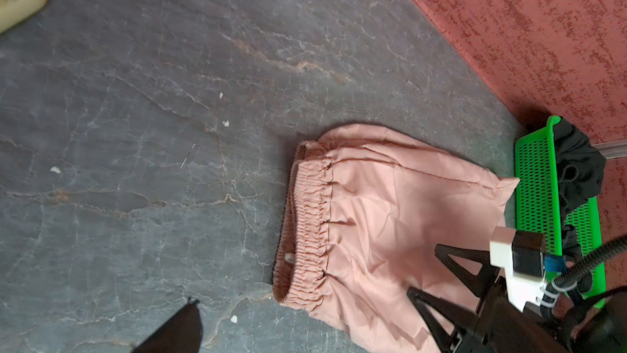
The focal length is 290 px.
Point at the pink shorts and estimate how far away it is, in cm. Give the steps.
Location: (385, 197)
Endpoints: (349, 334), (416, 140)
Span in pixels = √((416 − 349)² + (334 − 140)²) = 205 px
Actual span ≈ 27.8 cm
Distance from the camera = focal length × actual span ÷ span in pixels = 290 × 27.8 ÷ 205 = 39.3 cm
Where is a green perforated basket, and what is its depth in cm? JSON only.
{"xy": [535, 168], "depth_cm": 66.3}
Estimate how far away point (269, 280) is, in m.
0.31
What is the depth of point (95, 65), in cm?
25.2
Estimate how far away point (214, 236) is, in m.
0.29
